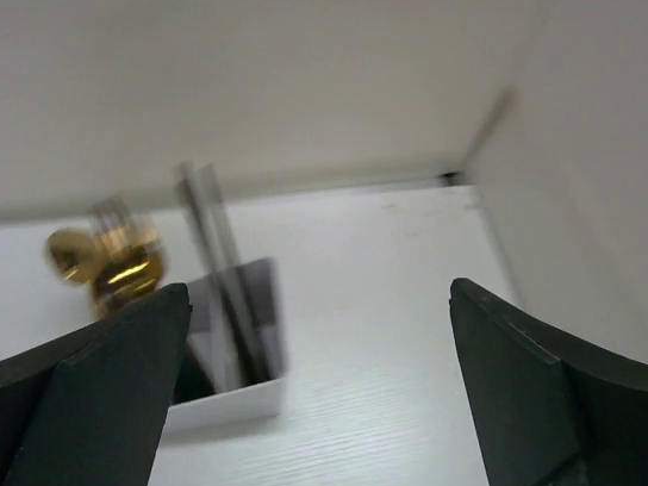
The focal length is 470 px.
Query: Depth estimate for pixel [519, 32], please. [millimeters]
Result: 419 millimeters.
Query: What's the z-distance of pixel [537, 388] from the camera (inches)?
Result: 3.4 inches.
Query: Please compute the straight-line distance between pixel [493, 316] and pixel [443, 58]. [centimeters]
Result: 38.0 centimeters.
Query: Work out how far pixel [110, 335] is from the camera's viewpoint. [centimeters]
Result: 10.1 centimeters.
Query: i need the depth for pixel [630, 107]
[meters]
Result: 0.339 meters.
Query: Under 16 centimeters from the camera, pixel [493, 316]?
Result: Yes.
